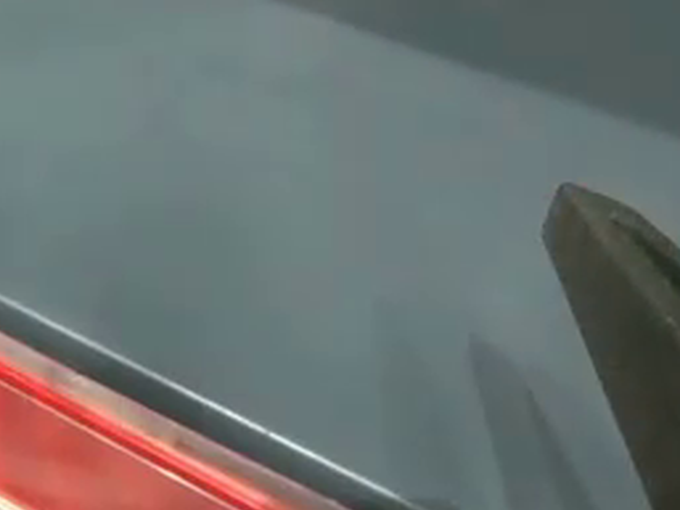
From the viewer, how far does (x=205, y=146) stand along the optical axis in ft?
0.801

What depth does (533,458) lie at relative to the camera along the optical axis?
0.209m

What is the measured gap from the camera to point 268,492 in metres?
0.189

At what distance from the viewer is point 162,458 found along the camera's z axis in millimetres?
188

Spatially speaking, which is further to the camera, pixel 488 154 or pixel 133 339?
pixel 488 154

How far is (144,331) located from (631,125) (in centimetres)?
16.4

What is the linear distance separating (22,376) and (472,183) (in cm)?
13.6

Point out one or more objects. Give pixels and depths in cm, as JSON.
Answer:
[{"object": "grey shelf", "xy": [324, 104], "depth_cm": 26.5}]

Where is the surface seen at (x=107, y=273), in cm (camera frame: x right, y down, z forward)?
(-5.9, 0.5, 21.4)

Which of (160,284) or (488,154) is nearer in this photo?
(160,284)

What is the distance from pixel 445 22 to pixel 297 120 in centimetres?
7.1

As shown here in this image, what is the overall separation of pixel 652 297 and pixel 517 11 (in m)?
0.216

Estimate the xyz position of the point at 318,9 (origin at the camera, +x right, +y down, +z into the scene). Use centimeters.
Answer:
(-0.8, -8.1, 28.9)

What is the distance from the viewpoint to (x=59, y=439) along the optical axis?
192mm

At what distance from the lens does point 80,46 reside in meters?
0.254

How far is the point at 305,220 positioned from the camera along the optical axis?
238mm

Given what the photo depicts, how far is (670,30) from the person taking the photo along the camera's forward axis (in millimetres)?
312
